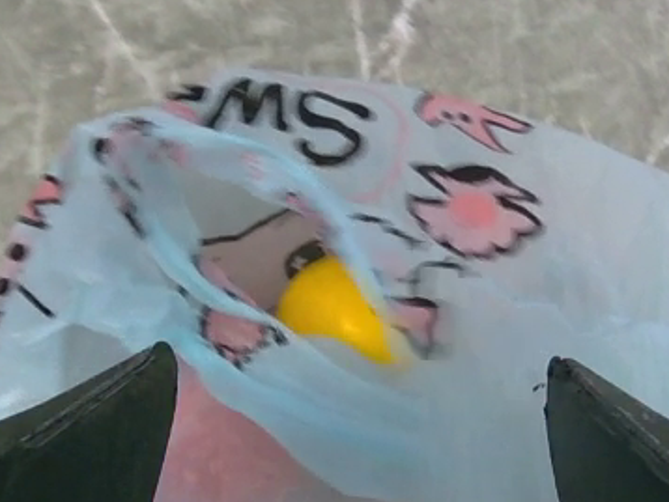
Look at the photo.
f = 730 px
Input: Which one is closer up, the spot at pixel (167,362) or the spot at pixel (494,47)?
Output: The spot at pixel (167,362).
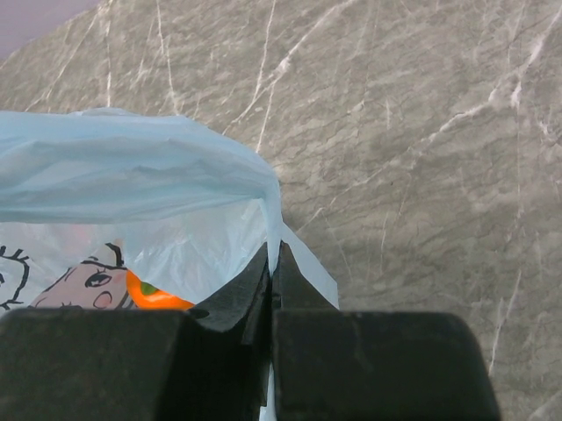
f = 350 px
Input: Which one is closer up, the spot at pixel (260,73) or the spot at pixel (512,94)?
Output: The spot at pixel (512,94).
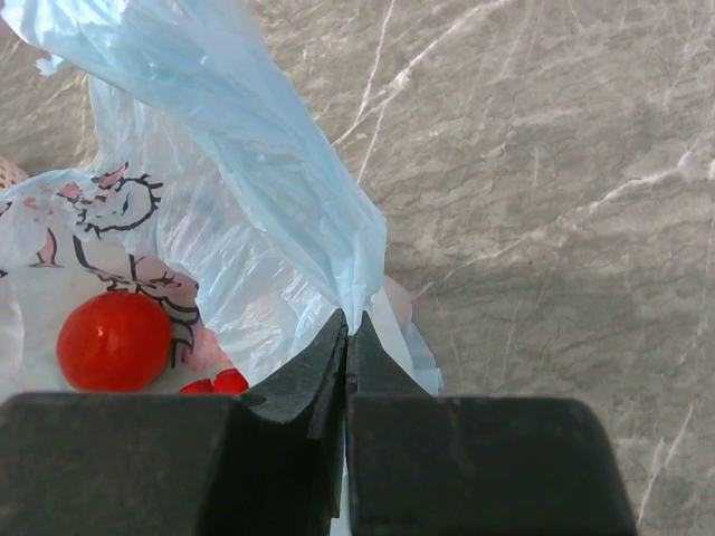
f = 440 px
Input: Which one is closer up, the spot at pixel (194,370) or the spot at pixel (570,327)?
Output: The spot at pixel (570,327).
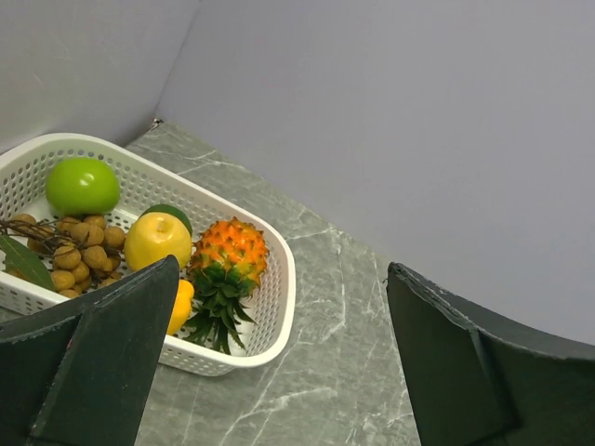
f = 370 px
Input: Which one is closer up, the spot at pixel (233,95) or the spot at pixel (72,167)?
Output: The spot at pixel (72,167).
